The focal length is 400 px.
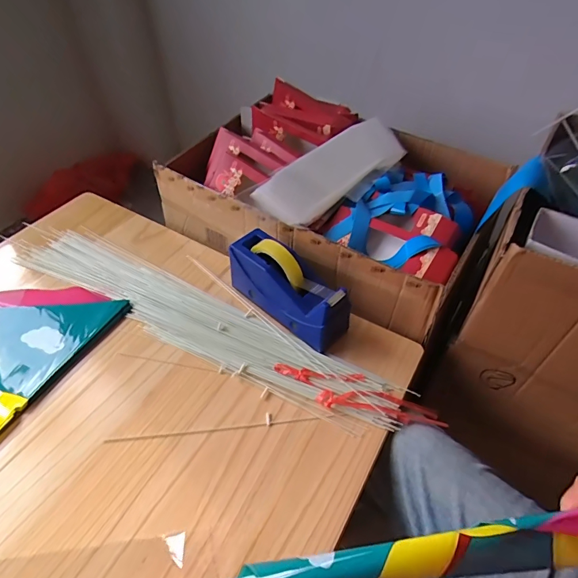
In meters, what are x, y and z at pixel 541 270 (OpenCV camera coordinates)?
(0.296, -0.021, 0.464)

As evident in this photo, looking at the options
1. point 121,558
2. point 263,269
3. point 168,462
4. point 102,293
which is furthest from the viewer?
point 102,293

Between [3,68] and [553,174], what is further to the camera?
[3,68]

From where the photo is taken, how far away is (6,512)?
451 mm

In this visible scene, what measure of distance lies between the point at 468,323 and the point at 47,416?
1.955ft

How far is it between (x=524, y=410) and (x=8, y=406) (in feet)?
2.434

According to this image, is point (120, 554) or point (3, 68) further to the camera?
point (3, 68)

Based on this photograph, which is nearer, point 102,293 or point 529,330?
point 529,330

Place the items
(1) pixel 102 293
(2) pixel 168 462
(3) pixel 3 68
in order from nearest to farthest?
(2) pixel 168 462
(1) pixel 102 293
(3) pixel 3 68

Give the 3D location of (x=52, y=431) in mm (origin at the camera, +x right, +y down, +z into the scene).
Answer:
(-305, 184, 512)

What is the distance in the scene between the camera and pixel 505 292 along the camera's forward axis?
50.7 centimetres

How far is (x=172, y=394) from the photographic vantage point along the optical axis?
0.553 meters

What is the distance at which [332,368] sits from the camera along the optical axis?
569 mm

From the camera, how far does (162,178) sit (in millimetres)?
789

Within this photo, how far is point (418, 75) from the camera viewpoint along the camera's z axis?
0.588 m

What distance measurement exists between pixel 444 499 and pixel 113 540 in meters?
0.374

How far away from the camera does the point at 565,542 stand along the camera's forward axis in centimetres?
32.7

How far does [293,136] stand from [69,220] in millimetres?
492

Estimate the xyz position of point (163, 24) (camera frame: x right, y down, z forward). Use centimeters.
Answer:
(-48.4, -102.3, 153.1)

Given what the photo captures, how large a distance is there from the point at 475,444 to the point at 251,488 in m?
0.485

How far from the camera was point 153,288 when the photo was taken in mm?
677

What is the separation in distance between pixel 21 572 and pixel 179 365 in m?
0.277

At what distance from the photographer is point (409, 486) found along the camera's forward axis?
0.486 m
